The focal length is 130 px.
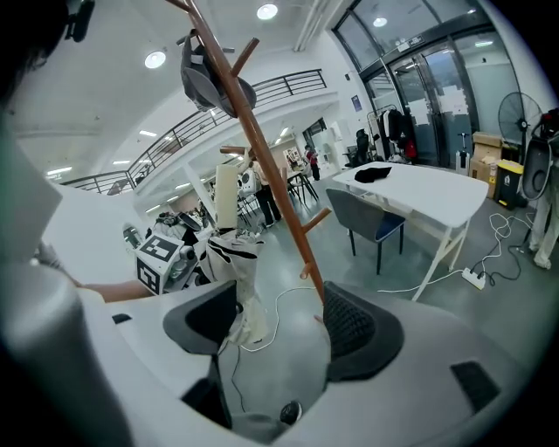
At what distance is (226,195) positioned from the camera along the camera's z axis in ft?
0.601

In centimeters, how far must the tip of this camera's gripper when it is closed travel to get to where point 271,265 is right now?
160.3

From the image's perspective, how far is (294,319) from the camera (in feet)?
2.859

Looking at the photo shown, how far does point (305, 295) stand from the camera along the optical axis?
1.043 metres

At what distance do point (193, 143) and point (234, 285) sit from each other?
430.8cm

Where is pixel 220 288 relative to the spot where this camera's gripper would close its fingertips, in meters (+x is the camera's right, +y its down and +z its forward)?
(-0.030, -0.011, -0.038)

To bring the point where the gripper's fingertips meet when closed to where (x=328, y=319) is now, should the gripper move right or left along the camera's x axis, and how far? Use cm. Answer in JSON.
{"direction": "right", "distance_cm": 3.9}

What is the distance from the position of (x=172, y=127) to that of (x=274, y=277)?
4800 millimetres

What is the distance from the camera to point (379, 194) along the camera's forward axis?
25.80 inches

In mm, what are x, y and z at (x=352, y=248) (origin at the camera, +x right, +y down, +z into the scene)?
(695, 308, 1191)

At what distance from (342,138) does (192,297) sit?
4736mm

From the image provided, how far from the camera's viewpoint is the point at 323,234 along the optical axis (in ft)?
5.756

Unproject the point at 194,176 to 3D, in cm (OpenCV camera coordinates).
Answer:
(-248.4, -114.9, 323.7)

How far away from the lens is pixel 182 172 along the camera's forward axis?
10.774 feet

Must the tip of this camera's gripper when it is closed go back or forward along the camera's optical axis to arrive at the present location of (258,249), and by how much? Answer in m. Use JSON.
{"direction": "forward", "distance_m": 0.083}

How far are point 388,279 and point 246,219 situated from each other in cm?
312.8

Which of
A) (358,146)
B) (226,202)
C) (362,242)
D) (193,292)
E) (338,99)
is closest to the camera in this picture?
(193,292)

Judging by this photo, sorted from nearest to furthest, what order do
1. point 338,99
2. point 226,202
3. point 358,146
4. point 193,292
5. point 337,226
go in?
point 193,292
point 226,202
point 337,226
point 358,146
point 338,99

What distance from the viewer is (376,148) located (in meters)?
2.940

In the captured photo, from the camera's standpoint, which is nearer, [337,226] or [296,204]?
[337,226]

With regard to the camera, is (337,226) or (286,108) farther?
(286,108)

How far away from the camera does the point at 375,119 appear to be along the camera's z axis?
254.0cm

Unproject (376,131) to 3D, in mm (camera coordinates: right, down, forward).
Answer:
(2541, -2327, 2723)

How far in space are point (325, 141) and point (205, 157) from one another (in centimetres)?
388.4

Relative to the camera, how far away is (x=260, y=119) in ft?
10.378

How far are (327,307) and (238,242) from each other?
139mm

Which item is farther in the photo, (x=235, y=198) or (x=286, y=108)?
(x=286, y=108)
